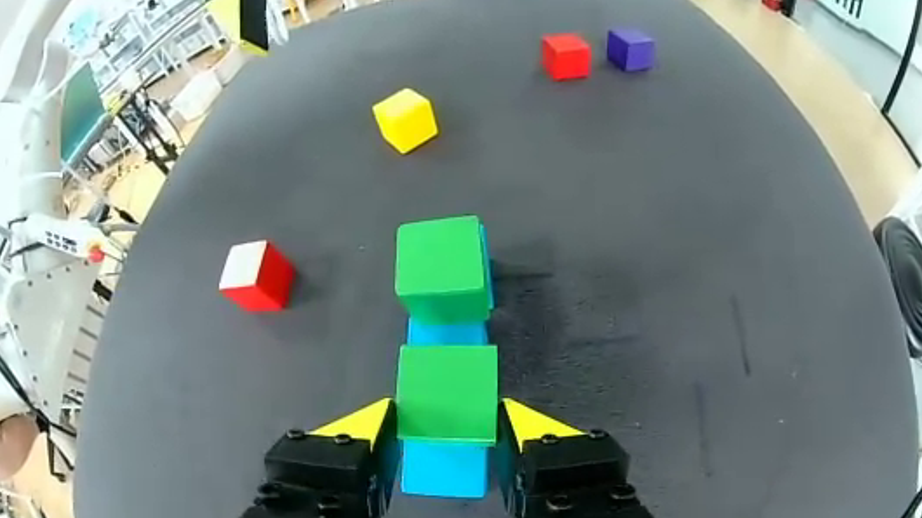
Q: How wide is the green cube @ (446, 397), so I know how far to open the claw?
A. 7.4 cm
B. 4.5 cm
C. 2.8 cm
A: C.
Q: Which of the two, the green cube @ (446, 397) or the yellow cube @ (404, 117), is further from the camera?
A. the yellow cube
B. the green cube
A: A.
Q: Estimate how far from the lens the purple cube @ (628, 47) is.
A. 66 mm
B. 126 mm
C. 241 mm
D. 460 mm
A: C.
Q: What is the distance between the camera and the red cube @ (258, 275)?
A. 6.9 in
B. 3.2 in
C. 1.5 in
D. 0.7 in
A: A.
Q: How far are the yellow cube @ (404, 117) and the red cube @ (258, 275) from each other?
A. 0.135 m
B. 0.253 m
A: A.
